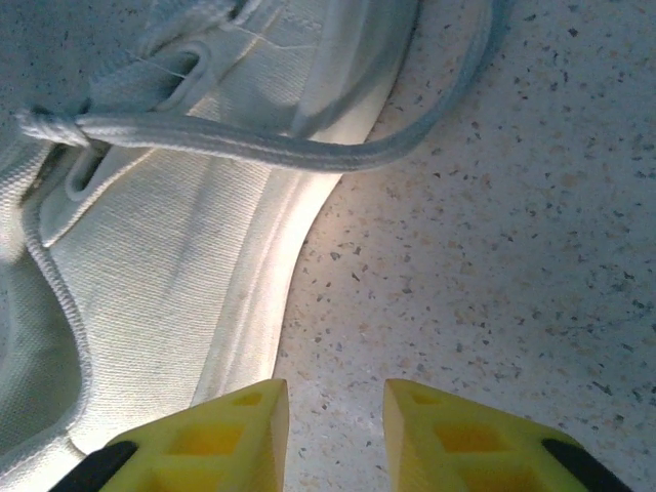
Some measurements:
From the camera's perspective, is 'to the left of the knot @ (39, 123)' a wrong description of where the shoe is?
Yes
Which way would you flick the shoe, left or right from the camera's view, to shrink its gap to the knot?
Left
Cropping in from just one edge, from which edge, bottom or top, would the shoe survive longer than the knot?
Top
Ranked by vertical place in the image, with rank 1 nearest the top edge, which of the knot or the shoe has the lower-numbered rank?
The knot
